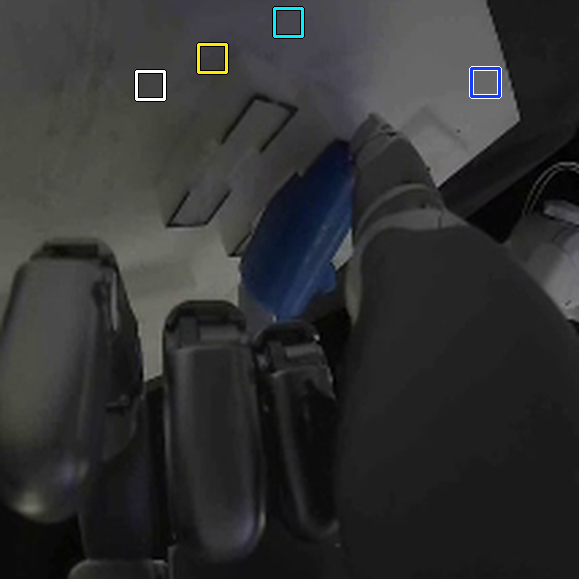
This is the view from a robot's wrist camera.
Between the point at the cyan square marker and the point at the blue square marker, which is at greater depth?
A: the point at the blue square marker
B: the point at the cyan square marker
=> A: the point at the blue square marker
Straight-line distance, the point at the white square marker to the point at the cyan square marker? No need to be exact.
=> 4 centimeters
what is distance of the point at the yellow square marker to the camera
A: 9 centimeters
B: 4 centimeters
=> A: 9 centimeters
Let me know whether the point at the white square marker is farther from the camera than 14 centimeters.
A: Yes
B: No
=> B: No
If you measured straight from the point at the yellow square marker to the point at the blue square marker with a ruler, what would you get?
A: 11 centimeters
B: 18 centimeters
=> B: 18 centimeters
